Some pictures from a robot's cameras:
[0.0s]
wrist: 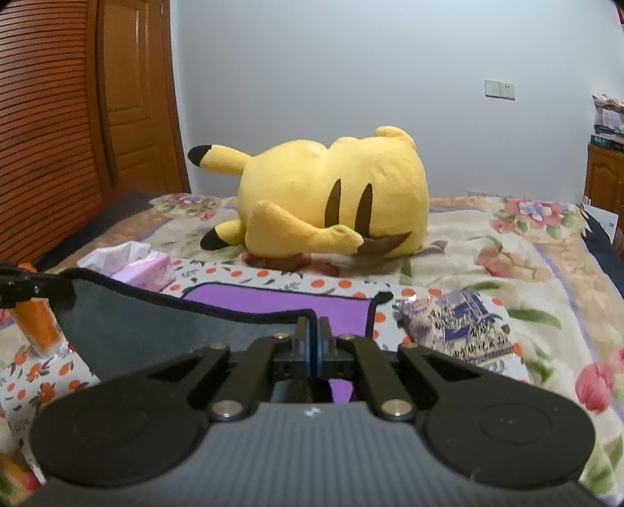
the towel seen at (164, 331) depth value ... 17 cm
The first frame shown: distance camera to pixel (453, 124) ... 124 cm
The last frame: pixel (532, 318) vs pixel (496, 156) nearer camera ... pixel (532, 318)
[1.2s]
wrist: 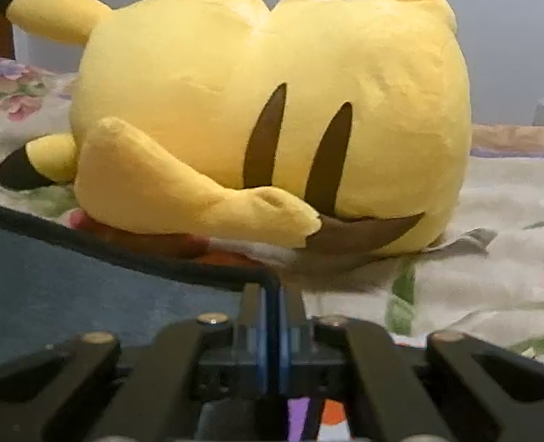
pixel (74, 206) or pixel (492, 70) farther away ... pixel (492, 70)
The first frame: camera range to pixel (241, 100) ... 155 cm
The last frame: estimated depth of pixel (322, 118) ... 40 cm
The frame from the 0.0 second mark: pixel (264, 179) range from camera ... 53 cm
